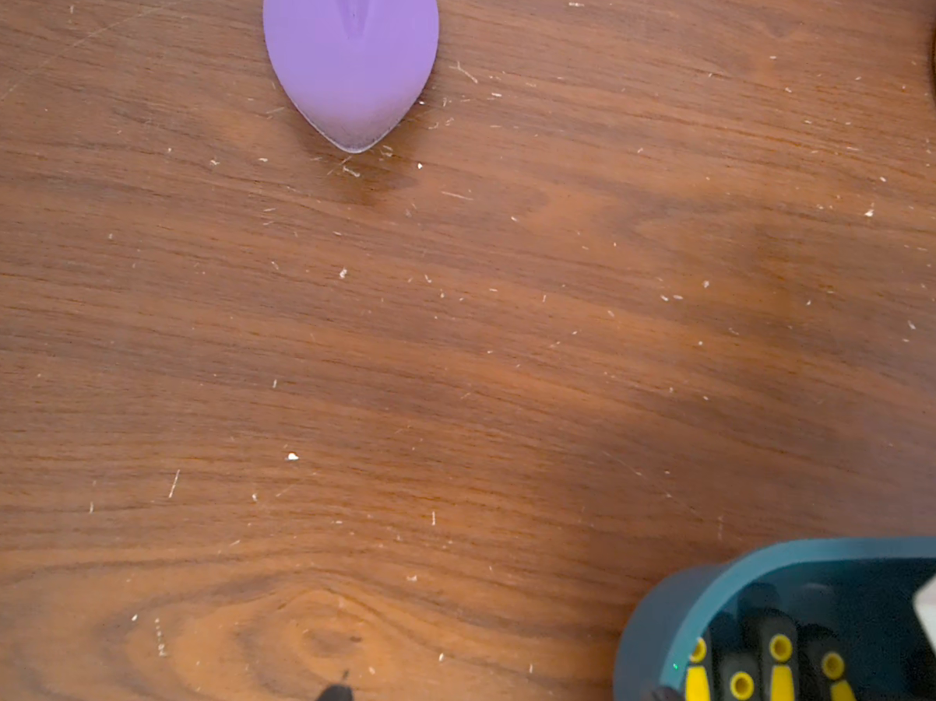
Input: to get to the purple trowel at pixel (346,8), which way does the gripper go and how far on each axis
Measure in millimetres.
Output: left by 62, up by 127, forward by 211
